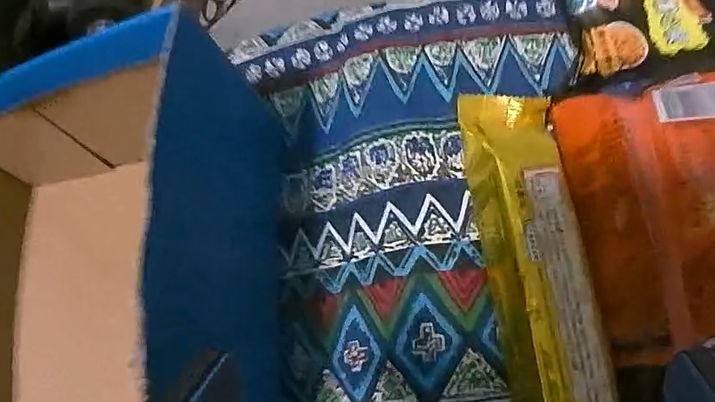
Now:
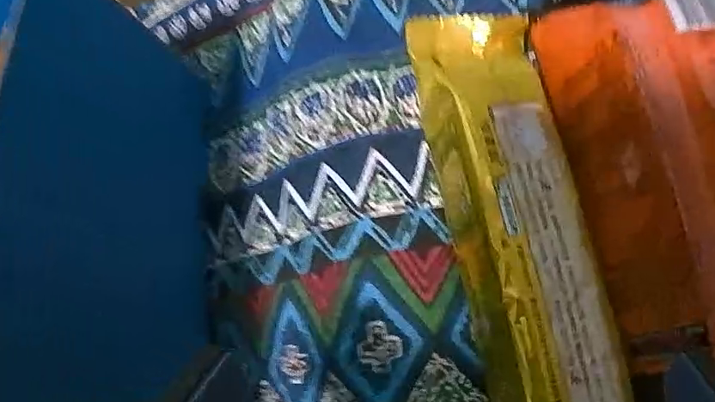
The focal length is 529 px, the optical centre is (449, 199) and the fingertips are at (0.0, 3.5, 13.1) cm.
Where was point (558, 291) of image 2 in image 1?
[564, 303]
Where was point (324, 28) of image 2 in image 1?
[388, 93]
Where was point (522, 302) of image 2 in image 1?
[540, 311]
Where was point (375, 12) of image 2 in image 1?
[430, 83]
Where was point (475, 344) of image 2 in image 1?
[499, 343]
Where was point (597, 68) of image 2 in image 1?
[600, 143]
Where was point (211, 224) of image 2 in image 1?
[283, 242]
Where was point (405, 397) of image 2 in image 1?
[445, 380]
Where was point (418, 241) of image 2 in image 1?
[460, 265]
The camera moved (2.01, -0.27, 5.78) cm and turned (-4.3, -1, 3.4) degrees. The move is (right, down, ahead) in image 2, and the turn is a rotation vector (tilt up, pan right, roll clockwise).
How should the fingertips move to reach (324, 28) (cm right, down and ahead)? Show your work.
Same point in image 1: (388, 93)
Lens distortion: too large to triangulate
Depth by eye ≈ 19.5 cm
Right of the camera ≈ -4.9 cm
Down from the camera ≈ -6.7 cm
Offset = (right, down, depth) − fingertips = (-4.9, -6.7, 19.5) − (0.0, 3.5, 13.1) = (-4.9, -10.2, 6.4) cm
Is that point where the fingertips would close? no
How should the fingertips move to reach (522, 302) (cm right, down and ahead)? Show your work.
Same point in image 1: (540, 311)
Lens distortion: small
Without the rotation = (540, 311) rotated by (4.3, 1, -3.4) degrees = (554, 265)
Shift in y = 265 − 302 = -37 px
Pixels from centre = 265 − 199 = 66 px
Depth = (focal length × move down − pixels from centre × move ahead) ÷ shift = (529 × (-0.27) − 66 × 5.78) ÷ (-37) = (-142.83 − 381.48) ÷ (-37) = -524.31 ÷ (-37) = 14.2 cm
Right of the camera = (x − centre x) × depth ÷ focal length = (522 − 449) × 14.2 ÷ 529 = 2.0 cm
Down from the camera = (y − centre y) × depth ÷ focal length = (302 − 199) × 14.2 ÷ 529 = 2.8 cm
Offset = (right, down, depth) − fingertips = (2.0, 2.8, 14.2) − (0.0, 3.5, 13.1) = (2.0, -0.7, 1.1) cm
Is that point where the fingertips would close? maybe
